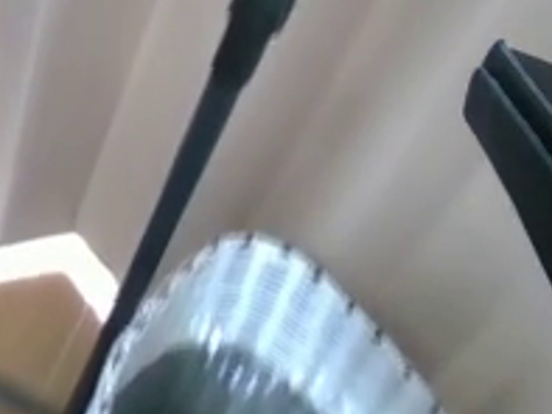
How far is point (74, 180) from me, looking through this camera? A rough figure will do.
Roughly 112 centimeters
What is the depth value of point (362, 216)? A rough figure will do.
Roughly 111 centimeters
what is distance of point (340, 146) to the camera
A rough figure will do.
Roughly 102 centimeters
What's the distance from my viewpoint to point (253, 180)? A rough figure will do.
Roughly 109 centimeters
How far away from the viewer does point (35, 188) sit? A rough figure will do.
Roughly 114 centimeters
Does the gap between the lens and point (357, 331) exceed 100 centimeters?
Nope
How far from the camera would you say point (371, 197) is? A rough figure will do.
Roughly 108 centimeters
